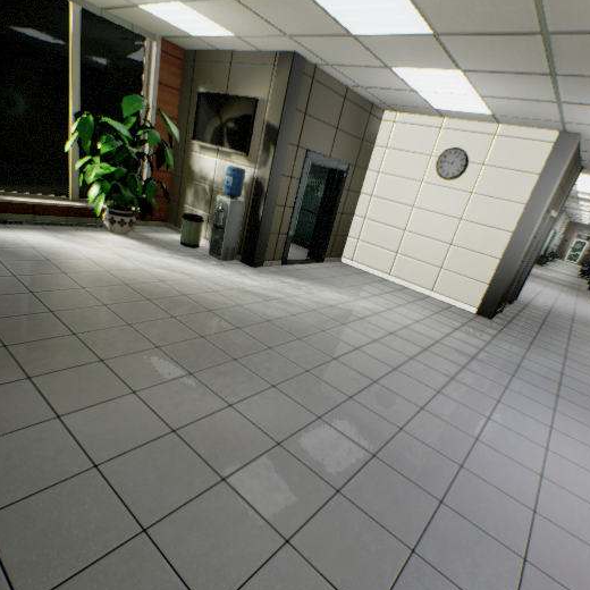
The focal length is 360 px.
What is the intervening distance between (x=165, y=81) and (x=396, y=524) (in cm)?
782

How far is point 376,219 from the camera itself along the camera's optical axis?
836 cm

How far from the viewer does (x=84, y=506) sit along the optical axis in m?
1.69

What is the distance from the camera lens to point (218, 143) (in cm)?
662

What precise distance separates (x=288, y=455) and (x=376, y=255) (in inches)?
262

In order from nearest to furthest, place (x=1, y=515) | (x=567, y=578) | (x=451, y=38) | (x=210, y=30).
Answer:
(x=1, y=515) < (x=567, y=578) < (x=451, y=38) < (x=210, y=30)

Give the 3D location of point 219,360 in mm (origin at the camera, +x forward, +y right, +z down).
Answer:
(3291, -695, 613)

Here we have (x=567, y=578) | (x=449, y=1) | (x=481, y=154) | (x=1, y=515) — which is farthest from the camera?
(x=481, y=154)

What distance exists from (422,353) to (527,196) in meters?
3.98

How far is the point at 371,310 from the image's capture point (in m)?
5.84

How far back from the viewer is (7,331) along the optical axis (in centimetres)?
292

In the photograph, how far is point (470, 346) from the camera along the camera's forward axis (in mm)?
5318

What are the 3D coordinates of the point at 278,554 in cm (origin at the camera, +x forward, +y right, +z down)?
(170, -8, 128)

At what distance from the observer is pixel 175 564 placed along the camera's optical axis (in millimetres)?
1537

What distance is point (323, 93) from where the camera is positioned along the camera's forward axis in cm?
640

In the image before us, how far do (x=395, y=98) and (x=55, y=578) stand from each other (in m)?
7.61

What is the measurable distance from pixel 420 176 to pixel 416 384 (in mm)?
5293

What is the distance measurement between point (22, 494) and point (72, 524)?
319mm

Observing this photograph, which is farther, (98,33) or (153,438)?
(98,33)

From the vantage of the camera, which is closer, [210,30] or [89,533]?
[89,533]

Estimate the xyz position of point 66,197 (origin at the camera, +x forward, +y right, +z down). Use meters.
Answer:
(6.49, -4.05, -1.69)

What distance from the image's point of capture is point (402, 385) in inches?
145
